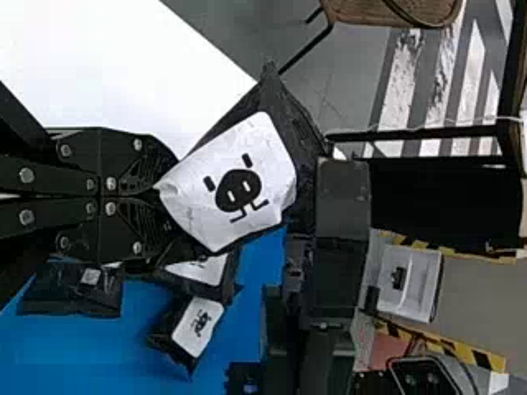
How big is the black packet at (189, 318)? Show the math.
Actual span ~ 7.1 cm
Endpoints: (169, 356), (200, 298)
Span in the image = sqrt((200 - 169)**2 + (356 - 298)**2) = 66 px
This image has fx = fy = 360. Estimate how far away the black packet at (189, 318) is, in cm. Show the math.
Depth = focal length * actual span / span in the image = 360 * 7.1 / 66 = 38.7 cm
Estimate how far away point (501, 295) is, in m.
2.04
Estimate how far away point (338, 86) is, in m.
2.01
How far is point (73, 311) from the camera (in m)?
0.33
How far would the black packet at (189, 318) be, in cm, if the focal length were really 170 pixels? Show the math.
Depth = focal length * actual span / span in the image = 170 * 7.1 / 66 = 18.3 cm
